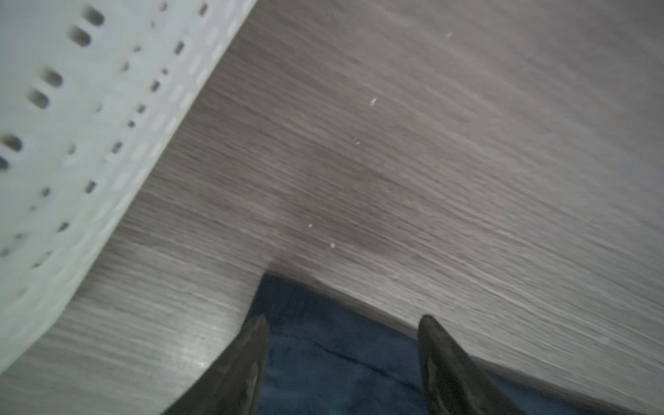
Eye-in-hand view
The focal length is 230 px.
As viewed from the wrist camera, by how much is the navy cloth @ (x=342, y=363) above or below the gripper's line (inches)?
Answer:
1.6 in down
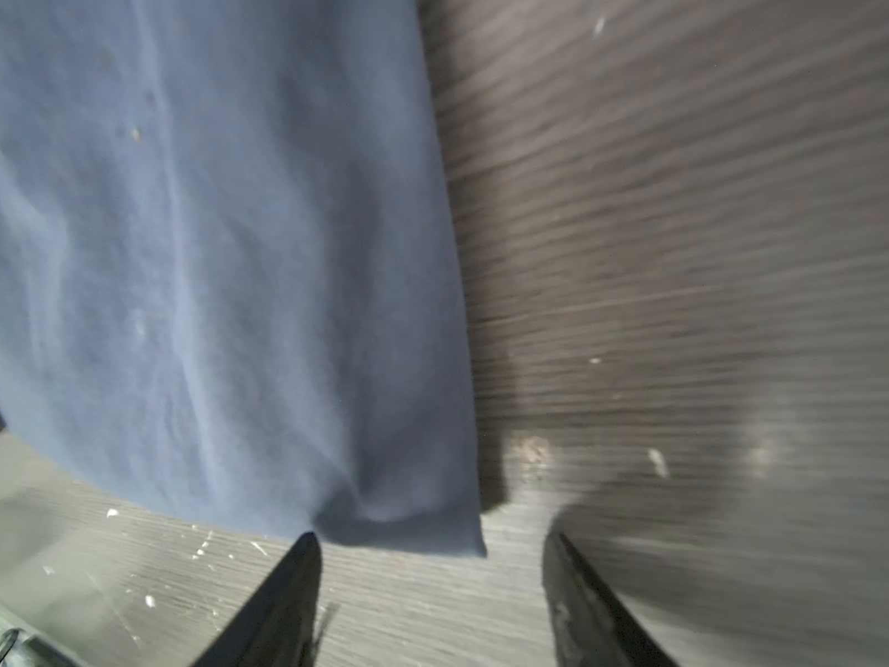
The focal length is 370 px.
As viewed from the wrist camera, by how much is the navy cloth @ (x=192, y=276) above or below the gripper's line (inches)?
Answer:
2.5 in up
